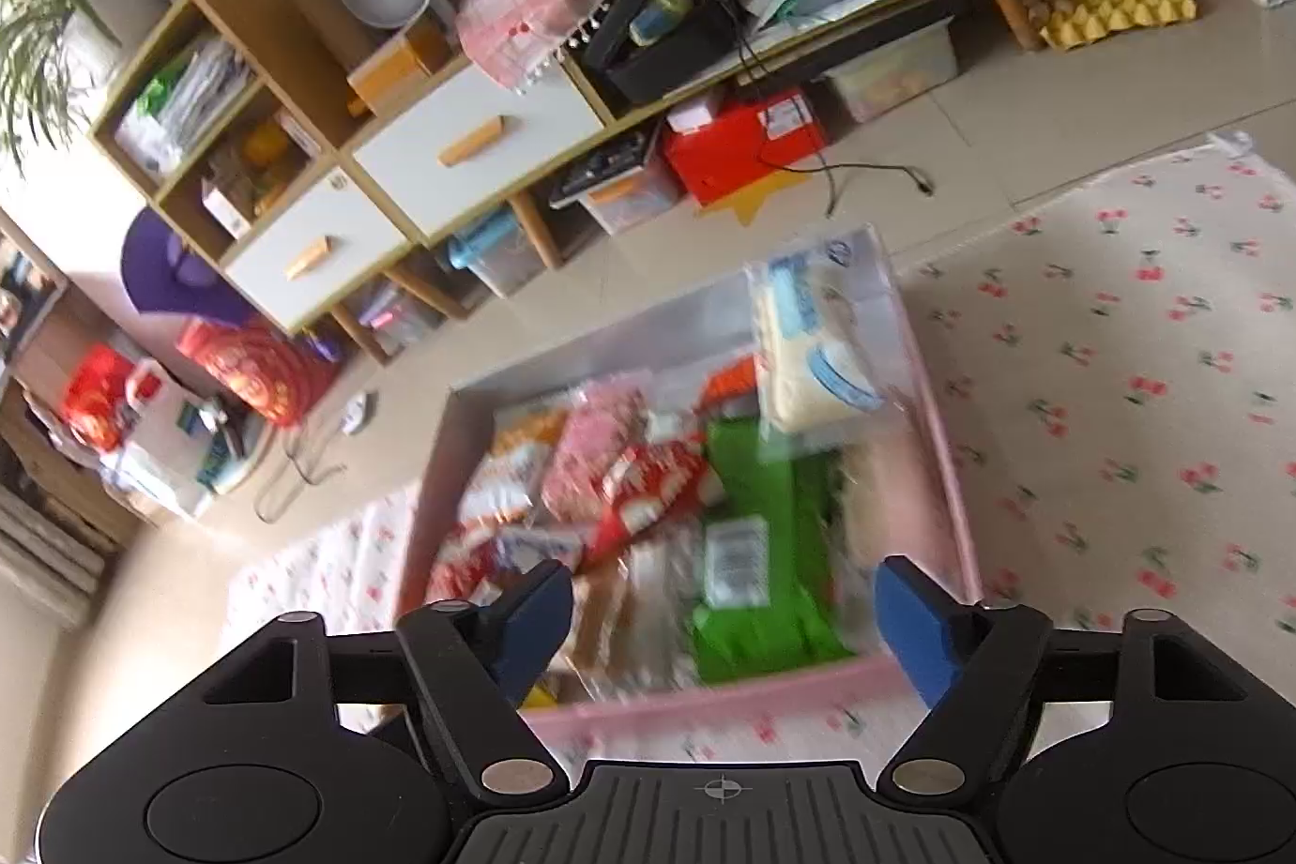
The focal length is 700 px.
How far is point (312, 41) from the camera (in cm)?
89.6
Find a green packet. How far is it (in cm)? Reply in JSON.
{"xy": [759, 553], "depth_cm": 22.9}
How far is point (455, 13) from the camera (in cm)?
94.1
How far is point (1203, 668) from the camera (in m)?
0.069
